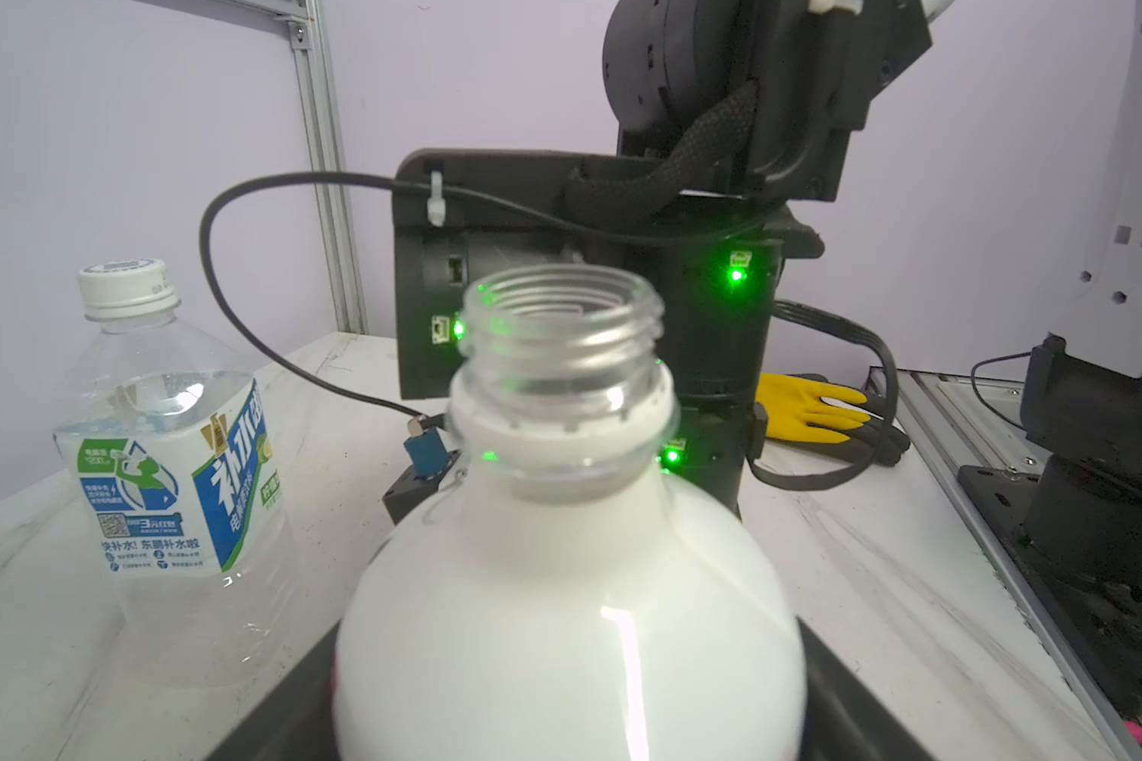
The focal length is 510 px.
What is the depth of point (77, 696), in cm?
25.5
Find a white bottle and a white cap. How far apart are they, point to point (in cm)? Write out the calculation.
White bottle: at (162, 441), depth ≈ 21.1 cm
White cap: at (127, 286), depth ≈ 20.8 cm
Offset in the image plane ≈ 6.1 cm
Depth offset = 21.1 - 20.8 = 0.3 cm
Straight-line distance = √(offset in the image plane² + depth offset²) = √(6.1² + 0.3²) = 6.1 cm
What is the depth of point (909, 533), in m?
0.373
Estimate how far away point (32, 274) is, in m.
0.416
